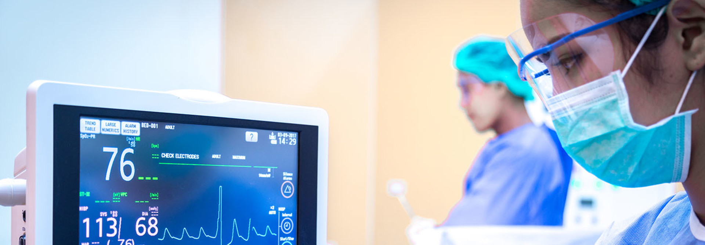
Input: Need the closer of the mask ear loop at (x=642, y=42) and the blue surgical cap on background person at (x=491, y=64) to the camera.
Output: Pretty sure it's the mask ear loop.
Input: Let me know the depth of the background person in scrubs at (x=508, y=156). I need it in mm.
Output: It's 1743 mm away.
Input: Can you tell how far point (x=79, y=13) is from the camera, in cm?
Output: Close to 111.3 cm.
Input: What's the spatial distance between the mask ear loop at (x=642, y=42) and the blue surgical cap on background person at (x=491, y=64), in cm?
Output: Roughly 104.4 cm in a straight line.
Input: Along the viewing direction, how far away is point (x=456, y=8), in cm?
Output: Point (x=456, y=8) sits about 186.4 cm away.
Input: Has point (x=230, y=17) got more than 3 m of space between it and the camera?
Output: no
